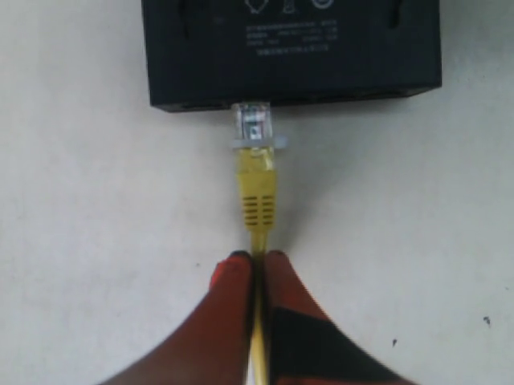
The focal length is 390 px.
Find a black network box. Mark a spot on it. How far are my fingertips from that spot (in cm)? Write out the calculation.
Where the fingertips would meet: at (261, 279), depth ~ 12.0 cm
Black network box: at (218, 54), depth ~ 11.5 cm
Forward = object depth - fingertip depth = 11.5 - 12.0 = -0.5 cm
Right of the fingertips ~ -1.2 cm
Down from the fingertips ~ -6.7 cm
Total distance = sqrt(forward**2 + right**2 + down**2) = sqrt((-0.5)**2 + (-1.2)**2 + (-6.7)**2) = 6.8 cm
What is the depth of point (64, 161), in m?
0.130
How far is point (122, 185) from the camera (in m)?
0.131
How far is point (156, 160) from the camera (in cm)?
13.0
